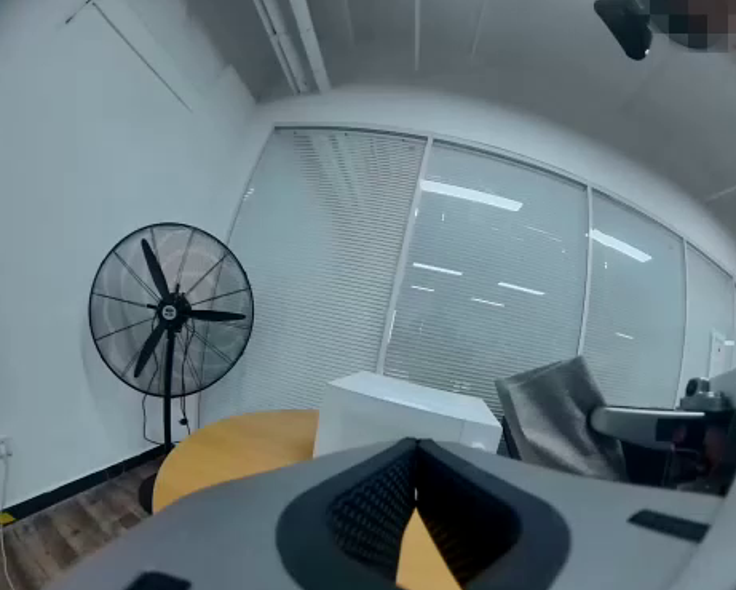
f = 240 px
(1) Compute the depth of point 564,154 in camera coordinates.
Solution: Approximately 119.7 centimetres
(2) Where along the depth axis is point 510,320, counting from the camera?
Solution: Approximately 109.2 centimetres
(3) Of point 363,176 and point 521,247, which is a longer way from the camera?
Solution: Point 363,176
